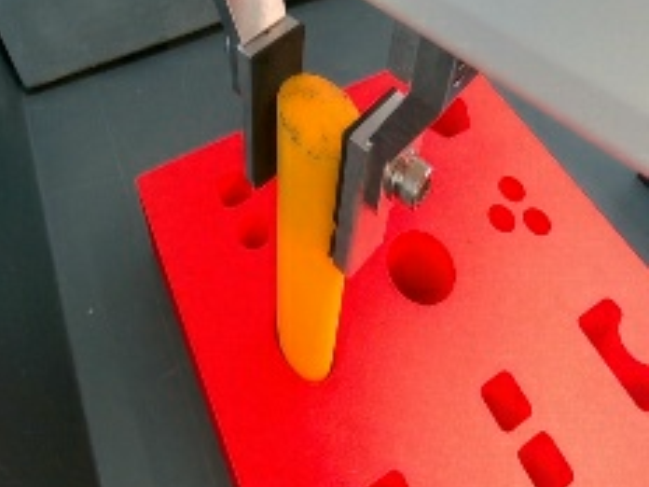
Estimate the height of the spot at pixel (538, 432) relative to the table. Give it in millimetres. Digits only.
50
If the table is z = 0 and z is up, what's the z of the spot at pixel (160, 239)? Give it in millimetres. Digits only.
49
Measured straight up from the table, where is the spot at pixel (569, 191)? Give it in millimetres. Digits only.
50
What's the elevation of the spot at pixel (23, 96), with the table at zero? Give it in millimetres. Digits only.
0
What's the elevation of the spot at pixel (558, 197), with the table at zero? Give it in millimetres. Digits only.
50
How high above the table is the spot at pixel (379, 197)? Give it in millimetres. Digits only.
145
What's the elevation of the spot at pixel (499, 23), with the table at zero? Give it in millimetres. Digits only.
194
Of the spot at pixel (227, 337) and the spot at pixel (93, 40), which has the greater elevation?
spot at pixel (227, 337)
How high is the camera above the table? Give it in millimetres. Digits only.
231
